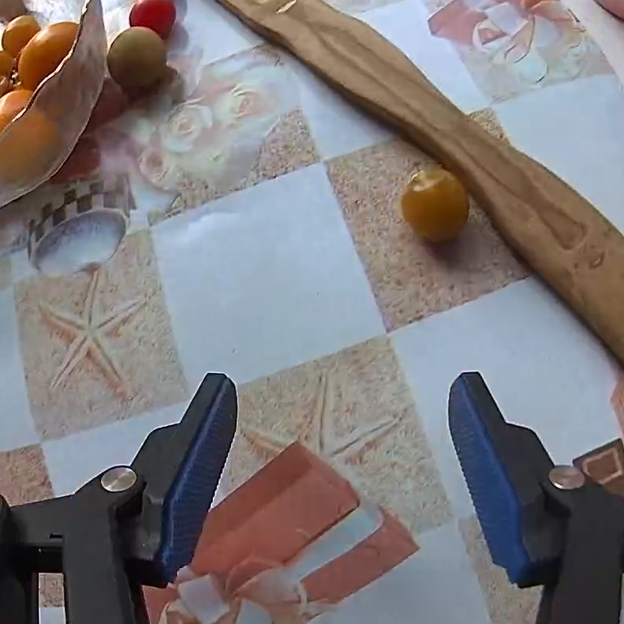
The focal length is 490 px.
Input: Horizontal position check: is the red tomato seen at 151,15 right or left of the long wooden board seen at 399,94 in the image?
Output: Left.
Input: With respect to the yellow tomato seen at 433,203, is the red tomato seen at 151,15 on the right or the left as seen in the photo?
Output: Left.
Input: With the yellow tomato seen at 433,203 as the fixed target, is the long wooden board seen at 399,94 moved down or up in the image?
Output: Down.
Input: Vertically in the image, from the red tomato seen at 151,15 to the yellow tomato seen at 433,203: up or down?
Output: Down.
Input: Is the yellow tomato seen at 433,203 under 0.01 m wide? True or false?
Output: False.
